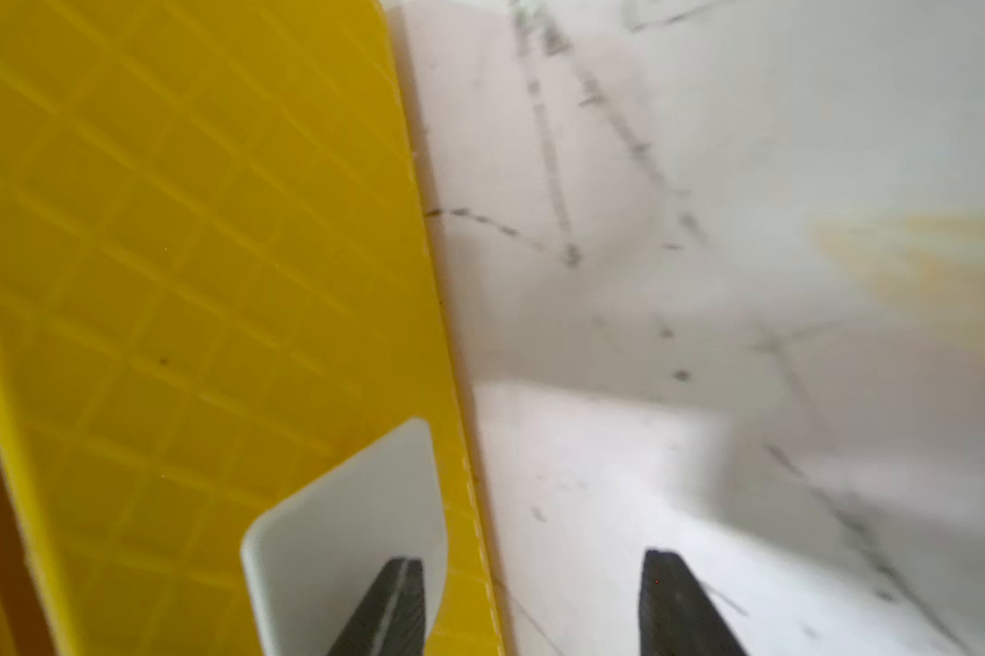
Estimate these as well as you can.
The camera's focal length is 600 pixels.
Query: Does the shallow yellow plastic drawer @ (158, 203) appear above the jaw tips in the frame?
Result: yes
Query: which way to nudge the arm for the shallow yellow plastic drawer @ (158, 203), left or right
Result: left
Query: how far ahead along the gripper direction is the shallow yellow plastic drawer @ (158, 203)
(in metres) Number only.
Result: 0.014
